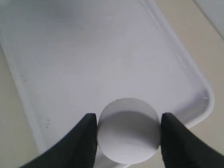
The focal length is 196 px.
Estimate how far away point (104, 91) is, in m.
0.229
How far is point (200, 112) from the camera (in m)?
0.236
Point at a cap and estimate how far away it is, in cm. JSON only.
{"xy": [128, 129], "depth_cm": 10.0}
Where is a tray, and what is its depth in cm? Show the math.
Position in the image: (99, 45)
Opposite edges: (19, 94), (176, 37)
Apparent size = sqrt((176 - 19)^2 + (94 - 37)^2) = 167 px
Actual size: about 20.5 cm
Distance = focal length * actual size / apparent size = 196 * 20.5 / 167 = 24.1 cm
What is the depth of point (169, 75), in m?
0.249
